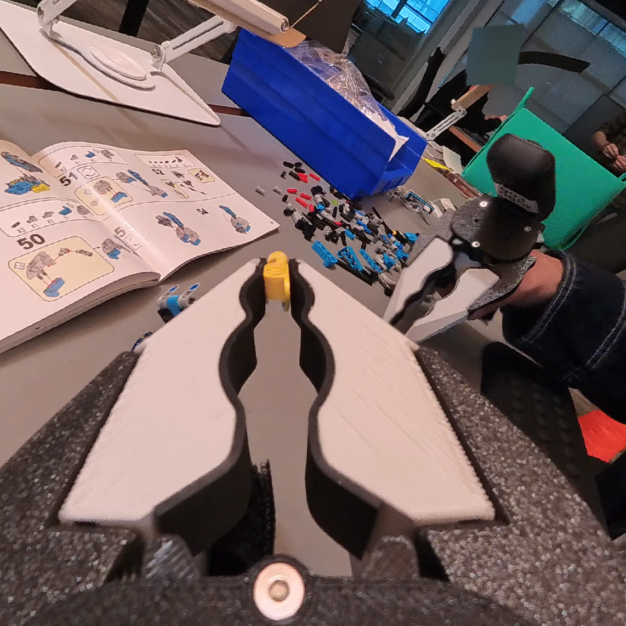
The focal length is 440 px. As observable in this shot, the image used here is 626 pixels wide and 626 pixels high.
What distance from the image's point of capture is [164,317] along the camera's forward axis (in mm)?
242

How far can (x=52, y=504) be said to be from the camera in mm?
63

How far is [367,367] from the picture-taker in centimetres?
9.1

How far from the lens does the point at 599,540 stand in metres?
0.064

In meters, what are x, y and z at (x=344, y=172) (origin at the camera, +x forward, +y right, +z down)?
(0.616, 0.041, -0.196)

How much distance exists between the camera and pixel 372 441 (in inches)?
2.99

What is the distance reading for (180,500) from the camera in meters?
0.064

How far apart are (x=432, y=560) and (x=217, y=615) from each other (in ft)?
0.097

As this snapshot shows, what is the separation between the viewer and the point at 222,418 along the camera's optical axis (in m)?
0.078

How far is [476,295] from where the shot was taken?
37.7 centimetres

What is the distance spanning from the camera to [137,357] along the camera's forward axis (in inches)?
3.56

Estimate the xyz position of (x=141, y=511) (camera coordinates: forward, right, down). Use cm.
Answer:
(6.3, -2.5, 2.9)

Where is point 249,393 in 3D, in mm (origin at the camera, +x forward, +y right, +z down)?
(261, -39, 48)

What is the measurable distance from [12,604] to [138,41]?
2.345 ft
